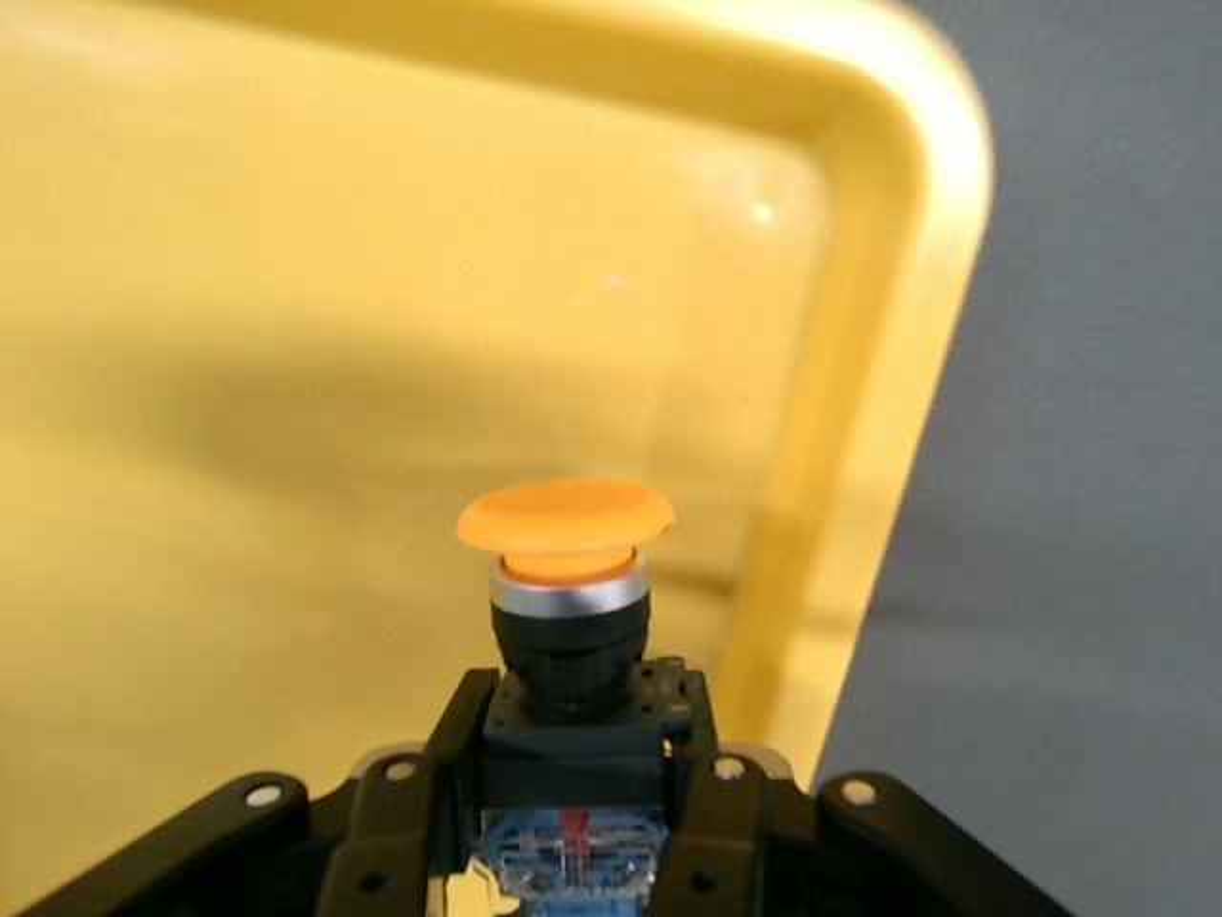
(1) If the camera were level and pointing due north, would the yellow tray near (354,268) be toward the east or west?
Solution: west
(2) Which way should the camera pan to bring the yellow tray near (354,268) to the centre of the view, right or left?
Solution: left
